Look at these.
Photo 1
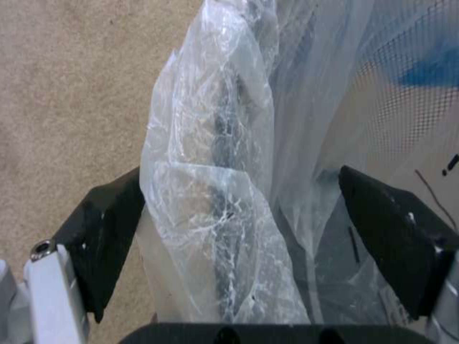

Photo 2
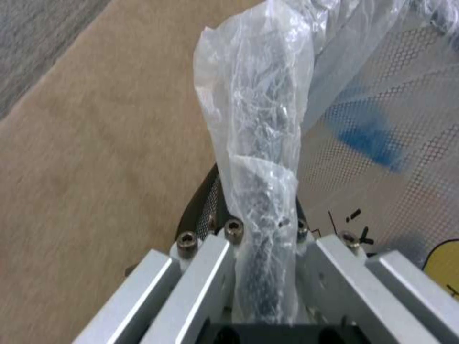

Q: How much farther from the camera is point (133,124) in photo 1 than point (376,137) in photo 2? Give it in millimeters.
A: 136mm.
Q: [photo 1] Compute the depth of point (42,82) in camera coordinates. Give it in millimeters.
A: About 362mm.
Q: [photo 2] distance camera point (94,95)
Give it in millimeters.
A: About 413mm.
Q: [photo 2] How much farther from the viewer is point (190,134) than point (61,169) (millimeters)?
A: About 96mm.
